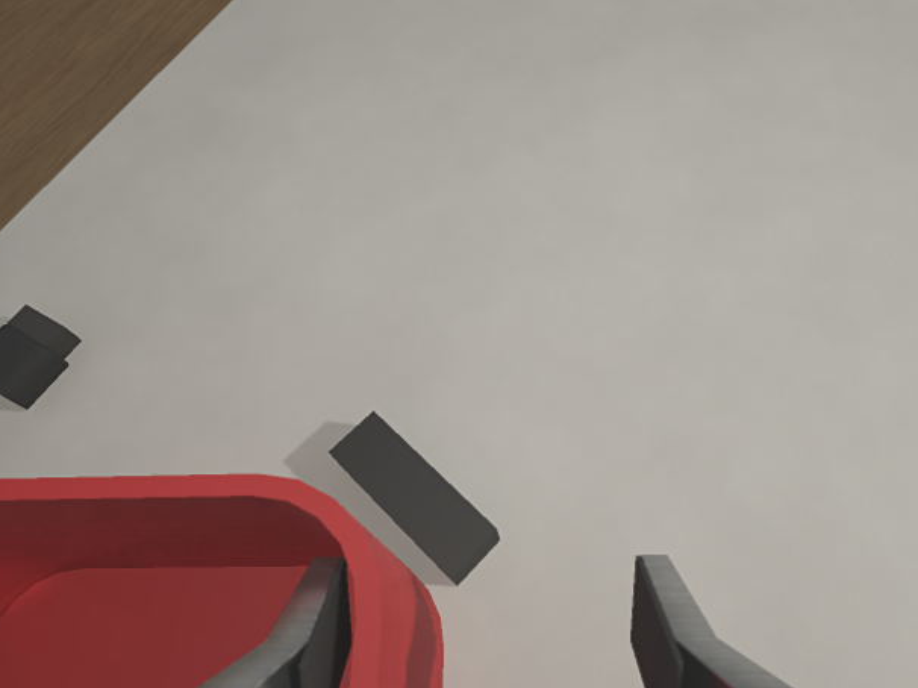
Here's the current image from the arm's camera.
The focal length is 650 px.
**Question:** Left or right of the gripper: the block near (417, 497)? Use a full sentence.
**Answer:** To grasp the block near (417, 497), the jaws have to slide left.

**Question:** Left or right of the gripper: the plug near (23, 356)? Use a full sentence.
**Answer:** To grasp the plug near (23, 356), the jaws have to slide left.

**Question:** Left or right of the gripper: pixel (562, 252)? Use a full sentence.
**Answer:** To grasp pixel (562, 252), the jaws have to slide right.

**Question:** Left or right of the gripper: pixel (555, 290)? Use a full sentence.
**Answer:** To grasp pixel (555, 290), the jaws have to slide right.

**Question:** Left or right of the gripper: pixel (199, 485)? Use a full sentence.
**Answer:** To grasp pixel (199, 485), the jaws have to slide left.

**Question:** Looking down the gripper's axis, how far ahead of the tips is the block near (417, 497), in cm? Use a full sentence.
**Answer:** Measured along the approach axis, the fingertips are short of the block near (417, 497) by 6.7 centimetres.

